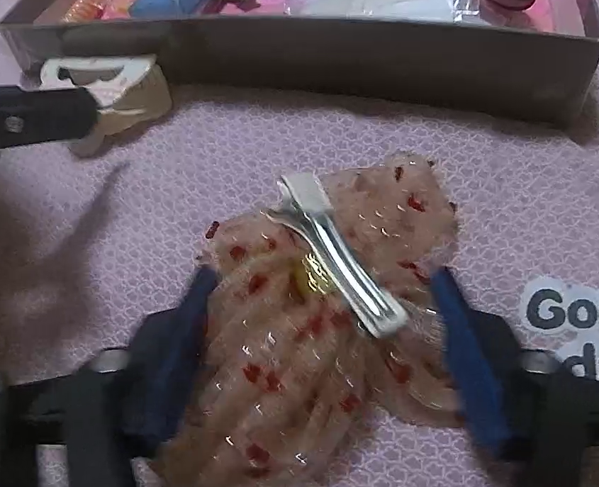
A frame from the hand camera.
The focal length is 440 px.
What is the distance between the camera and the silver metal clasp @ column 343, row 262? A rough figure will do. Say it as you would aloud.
Ten centimetres.
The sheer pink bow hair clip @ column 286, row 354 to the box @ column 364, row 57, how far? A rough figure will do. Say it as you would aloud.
Ten centimetres.
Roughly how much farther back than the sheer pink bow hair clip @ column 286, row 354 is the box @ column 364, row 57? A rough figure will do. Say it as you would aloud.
Four centimetres.
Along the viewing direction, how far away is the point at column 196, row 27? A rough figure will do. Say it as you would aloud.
Fifteen centimetres.
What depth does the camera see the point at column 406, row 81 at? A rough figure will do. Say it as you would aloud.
Fourteen centimetres.
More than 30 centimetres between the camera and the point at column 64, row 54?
No.
